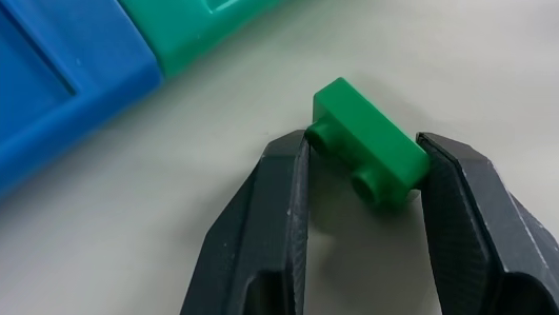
The estimated length of the small green block is 3.0 centimeters.
